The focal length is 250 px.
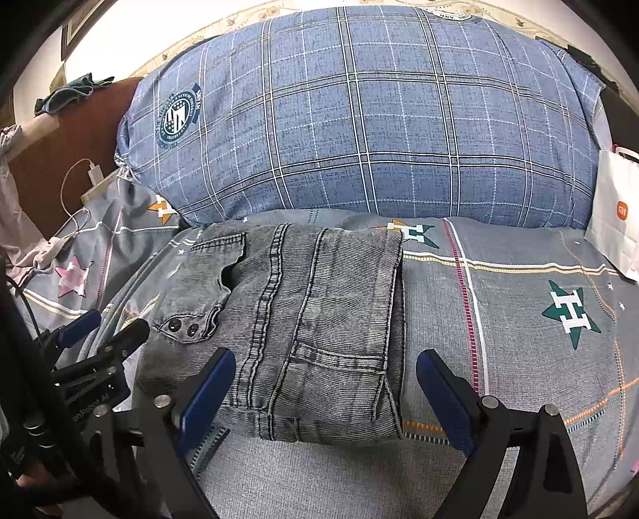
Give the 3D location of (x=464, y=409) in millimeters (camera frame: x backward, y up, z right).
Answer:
(-65, -45, 48)

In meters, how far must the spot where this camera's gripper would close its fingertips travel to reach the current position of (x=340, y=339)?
0.049

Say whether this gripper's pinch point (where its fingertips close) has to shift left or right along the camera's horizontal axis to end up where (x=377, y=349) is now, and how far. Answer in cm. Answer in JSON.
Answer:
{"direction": "right", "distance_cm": 3.7}

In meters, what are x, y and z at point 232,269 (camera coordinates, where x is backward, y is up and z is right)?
(-0.236, 0.010, -0.091)

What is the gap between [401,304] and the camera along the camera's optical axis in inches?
7.87

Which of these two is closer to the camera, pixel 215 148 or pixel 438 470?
pixel 438 470

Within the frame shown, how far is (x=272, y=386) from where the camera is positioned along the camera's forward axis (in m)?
0.152

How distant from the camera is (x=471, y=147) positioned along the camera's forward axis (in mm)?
329

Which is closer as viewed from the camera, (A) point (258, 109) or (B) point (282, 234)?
(B) point (282, 234)

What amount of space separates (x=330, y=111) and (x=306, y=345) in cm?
39.3

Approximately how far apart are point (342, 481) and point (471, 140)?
50.4 centimetres

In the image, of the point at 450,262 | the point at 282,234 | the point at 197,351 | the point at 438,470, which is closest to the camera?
the point at 438,470

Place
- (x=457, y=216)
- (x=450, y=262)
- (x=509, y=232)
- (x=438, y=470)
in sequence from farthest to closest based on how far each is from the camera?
1. (x=457, y=216)
2. (x=509, y=232)
3. (x=450, y=262)
4. (x=438, y=470)

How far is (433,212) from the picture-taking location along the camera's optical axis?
0.420m

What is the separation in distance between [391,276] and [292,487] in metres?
0.195

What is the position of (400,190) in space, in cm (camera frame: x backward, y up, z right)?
(-40.8, 16.0, 13.9)

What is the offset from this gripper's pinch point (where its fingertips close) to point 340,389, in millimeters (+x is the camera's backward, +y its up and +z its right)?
(-24, -38, 10)

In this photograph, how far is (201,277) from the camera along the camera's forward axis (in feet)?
0.803

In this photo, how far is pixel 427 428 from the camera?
15.7 cm

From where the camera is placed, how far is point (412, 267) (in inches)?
11.27

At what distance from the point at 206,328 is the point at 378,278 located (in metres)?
0.156

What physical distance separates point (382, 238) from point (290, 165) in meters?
0.298

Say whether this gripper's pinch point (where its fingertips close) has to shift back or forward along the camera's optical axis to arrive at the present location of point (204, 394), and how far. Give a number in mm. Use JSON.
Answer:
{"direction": "back", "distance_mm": 53}

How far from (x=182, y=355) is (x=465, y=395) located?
8.44 inches

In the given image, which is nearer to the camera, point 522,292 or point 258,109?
point 522,292

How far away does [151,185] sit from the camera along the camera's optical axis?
0.485 metres

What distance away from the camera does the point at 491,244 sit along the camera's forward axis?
1.006ft
